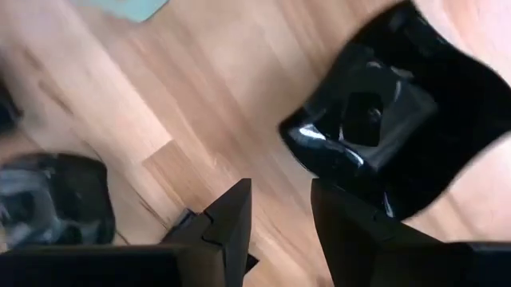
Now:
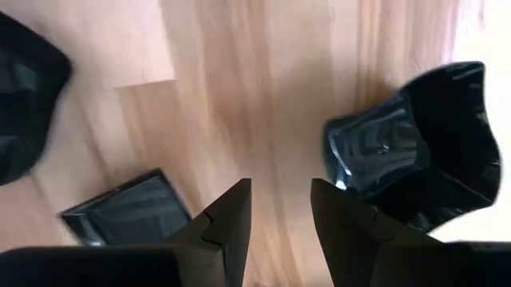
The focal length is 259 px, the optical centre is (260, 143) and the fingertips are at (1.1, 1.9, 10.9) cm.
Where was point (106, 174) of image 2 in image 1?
[164, 223]
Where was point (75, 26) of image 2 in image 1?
[101, 134]
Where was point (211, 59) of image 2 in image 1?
[189, 113]
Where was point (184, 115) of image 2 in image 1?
[191, 161]
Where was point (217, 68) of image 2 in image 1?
[197, 117]
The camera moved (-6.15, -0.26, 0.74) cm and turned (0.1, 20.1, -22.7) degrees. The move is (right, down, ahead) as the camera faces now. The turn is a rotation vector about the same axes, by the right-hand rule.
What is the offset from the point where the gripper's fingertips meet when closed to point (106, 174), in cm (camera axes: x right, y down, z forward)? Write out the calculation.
In image 1: (164, 223)
Lens distortion: small
Corrected for the turn = (164, 223) rotated by (-0.1, -20.1, 22.7) degrees = (8, 169)
Shift in x = 8 - 106 = -98 px
Pixels from centre = 8 - 260 = -252 px
Depth = (focal length * move right - pixels from centre * move ahead) / shift = (259 * (-6.15) - (-252) * 0.74) / (-98) = (-1592.85 - (-186.48)) / (-98) = -1406.37 / (-98) = 14.4 cm
Right of the camera = (x - centre x) * depth / focal length = (106 - 260) * 14.4 / 259 = -8.6 cm
Down from the camera = (y - centre y) * depth / focal length = (174 - 143) * 14.4 / 259 = 1.7 cm
From the fingertips = (right, down, depth) - fingertips = (-8.6, 1.7, 14.4) - (1.1, 1.9, 10.9) = (-9.7, -0.2, 3.5) cm
Between the fingers? no
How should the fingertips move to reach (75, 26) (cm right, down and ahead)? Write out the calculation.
In image 1: (101, 134)
Lens distortion: small
Corrected for the turn = (101, 134) rotated by (-0.1, -20.1, 22.7) degrees = (-39, 27)
Shift in x = -39 - 75 = -114 px
Pixels from centre = -39 - 260 = -299 px
Depth = (focal length * move right - pixels from centre * move ahead) / shift = (259 * (-6.15) - (-299) * 0.74) / (-114) = (-1592.85 - (-221.26)) / (-114) = -1371.59 / (-114) = 12.0 cm
Right of the camera ~ -8.7 cm
Down from the camera ~ -5.5 cm
From the fingertips = (right, down, depth) - fingertips = (-8.7, -5.5, 12.0) - (1.1, 1.9, 10.9) = (-9.8, -7.4, 1.1) cm
Between the fingers? no
